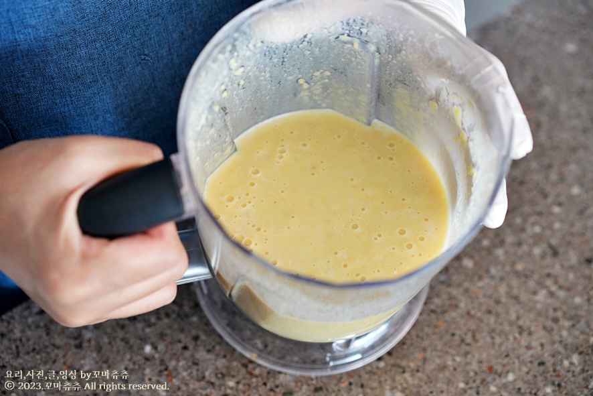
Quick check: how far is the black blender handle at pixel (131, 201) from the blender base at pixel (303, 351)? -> 0.182 m
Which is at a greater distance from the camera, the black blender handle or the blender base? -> the blender base
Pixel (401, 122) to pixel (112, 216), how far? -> 0.206 m
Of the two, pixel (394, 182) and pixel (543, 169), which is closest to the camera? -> pixel (394, 182)
